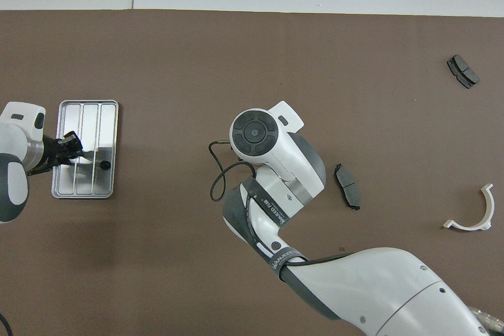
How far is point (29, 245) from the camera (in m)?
0.837
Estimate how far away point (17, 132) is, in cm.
62.8
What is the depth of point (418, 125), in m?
0.895
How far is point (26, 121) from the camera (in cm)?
65.8
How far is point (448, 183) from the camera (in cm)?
87.4
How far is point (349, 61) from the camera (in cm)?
91.7
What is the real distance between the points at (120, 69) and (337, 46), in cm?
55.8
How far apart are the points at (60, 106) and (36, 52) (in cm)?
17.0
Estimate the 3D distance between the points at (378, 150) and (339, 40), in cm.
30.2
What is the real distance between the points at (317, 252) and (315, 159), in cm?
38.2
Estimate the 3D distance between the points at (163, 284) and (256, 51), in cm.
61.6
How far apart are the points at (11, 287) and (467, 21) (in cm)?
130.2
